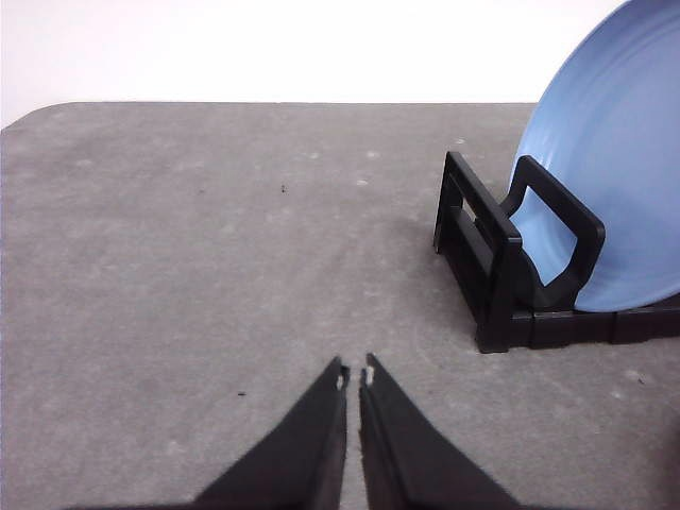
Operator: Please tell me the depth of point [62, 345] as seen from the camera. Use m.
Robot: 0.286 m
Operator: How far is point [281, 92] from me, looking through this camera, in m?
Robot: 0.690 m
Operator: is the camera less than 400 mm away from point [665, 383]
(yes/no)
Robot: Yes
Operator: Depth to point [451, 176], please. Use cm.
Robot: 33.9 cm
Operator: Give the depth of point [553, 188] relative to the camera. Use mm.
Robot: 300 mm
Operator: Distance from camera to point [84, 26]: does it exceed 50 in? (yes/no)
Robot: No
